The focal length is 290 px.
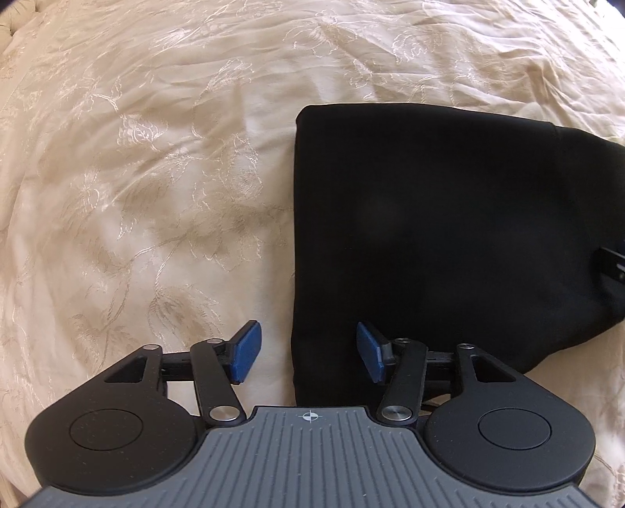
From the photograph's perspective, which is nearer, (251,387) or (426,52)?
(251,387)

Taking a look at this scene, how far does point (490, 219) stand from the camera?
5.74 inches

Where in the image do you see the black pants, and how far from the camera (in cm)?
(441, 242), 14.9 cm

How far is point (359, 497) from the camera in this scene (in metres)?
0.04

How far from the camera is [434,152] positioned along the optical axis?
0.499ft

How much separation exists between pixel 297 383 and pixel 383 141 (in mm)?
146

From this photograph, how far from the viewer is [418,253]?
5.90 inches

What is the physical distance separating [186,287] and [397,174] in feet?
0.49

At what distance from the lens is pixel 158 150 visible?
0.20 meters

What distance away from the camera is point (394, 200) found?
153 mm

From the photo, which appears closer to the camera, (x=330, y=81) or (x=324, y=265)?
(x=324, y=265)

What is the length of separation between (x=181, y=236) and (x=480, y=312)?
0.20 metres

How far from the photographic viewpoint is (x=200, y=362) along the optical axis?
8.4 centimetres

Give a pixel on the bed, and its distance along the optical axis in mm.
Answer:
(136, 176), 203 mm

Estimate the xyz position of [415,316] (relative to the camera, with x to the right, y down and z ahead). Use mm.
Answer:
(57, 30, 148)

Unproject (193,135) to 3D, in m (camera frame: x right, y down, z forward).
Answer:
(-0.093, -0.100, 0.204)

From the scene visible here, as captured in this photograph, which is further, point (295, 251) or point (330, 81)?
point (330, 81)

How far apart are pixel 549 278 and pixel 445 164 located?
0.10m

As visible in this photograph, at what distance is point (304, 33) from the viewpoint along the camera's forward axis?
0.702 ft
